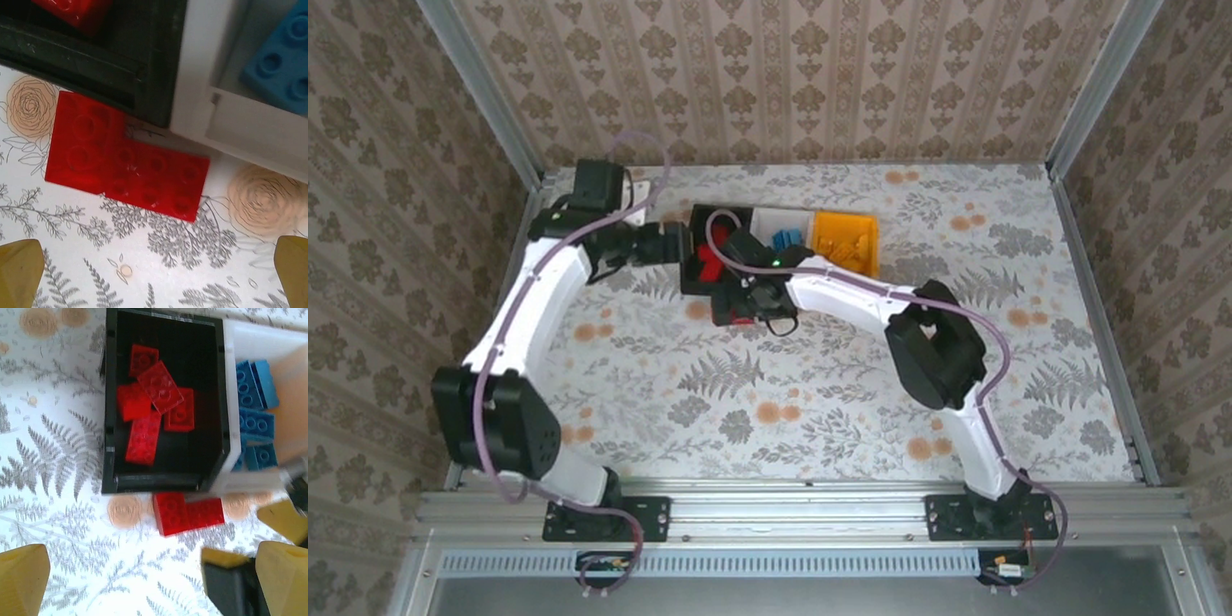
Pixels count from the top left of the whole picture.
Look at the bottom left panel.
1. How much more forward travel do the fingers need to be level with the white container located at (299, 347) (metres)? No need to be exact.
0.25 m
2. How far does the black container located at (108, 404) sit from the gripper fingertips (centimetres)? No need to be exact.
15 cm
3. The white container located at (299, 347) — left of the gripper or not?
No
